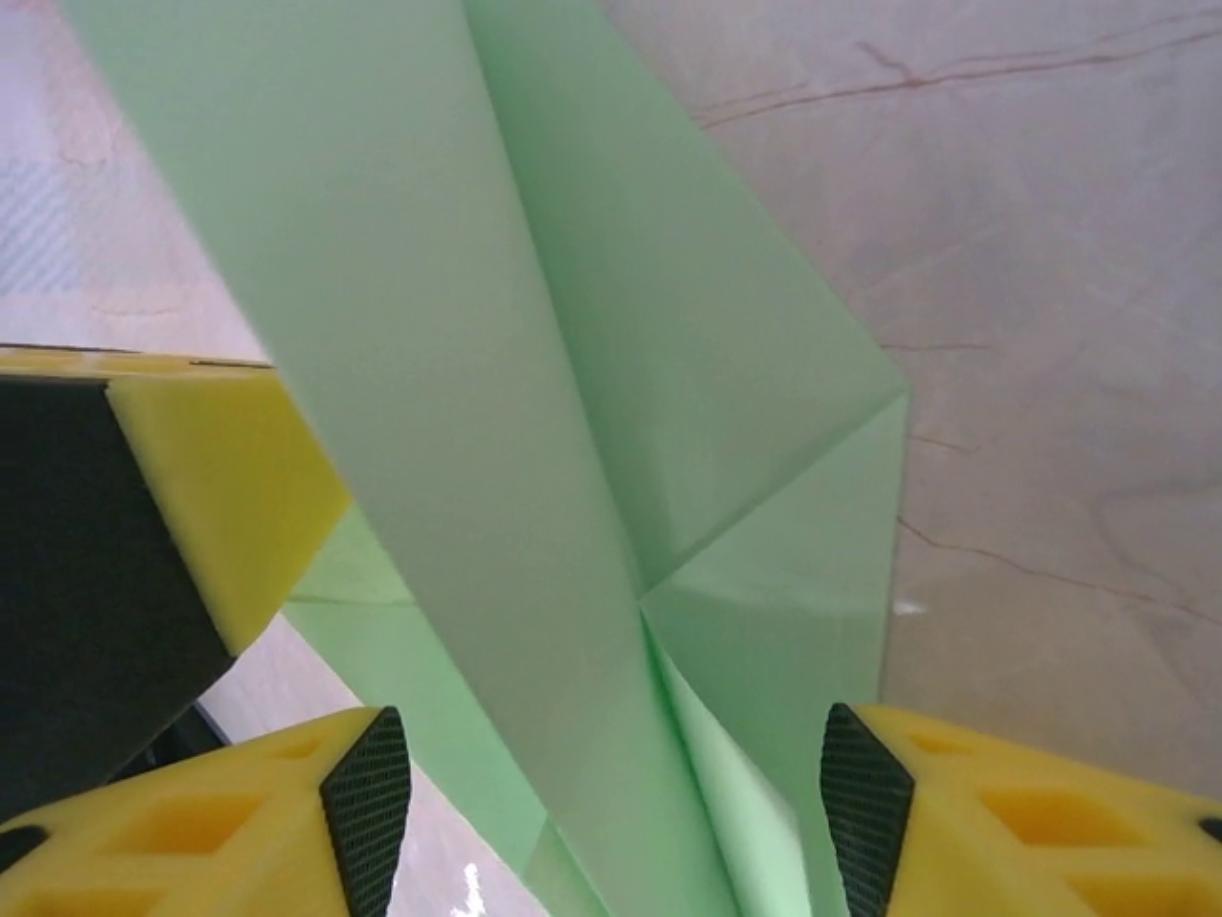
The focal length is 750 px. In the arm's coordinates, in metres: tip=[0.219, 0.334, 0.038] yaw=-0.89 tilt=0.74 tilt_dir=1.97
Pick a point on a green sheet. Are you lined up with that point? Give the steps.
Green sheet: at (608, 425)
Going straight down, the gripper lands at: (737, 653)
Error right in the picture ≈ -0.025 m
Error up in the picture ≈ 0.032 m
Picture right, in the arm's axes = (cos(yaw), sin(yaw)) = (cos(-0.89), sin(-0.89)) = (0.629, -0.777)
Picture up, in the arm's axes = (-sin(yaw), cos(yaw)) = (0.777, 0.629)
Move = error right × picture right + error up × picture up = -0.025 × (0.629, -0.777) + 0.032 × (0.777, 0.629) = (0.009, 0.040) m
Target = tip + move = (0.219, 0.334) + (0.009, 0.040) = (0.228, 0.374) m
Distance to move = √(0.009² + 0.040²) = 0.041 m
Lined up (within 0.02 m)? 0.041 ≥ 0.02, so no
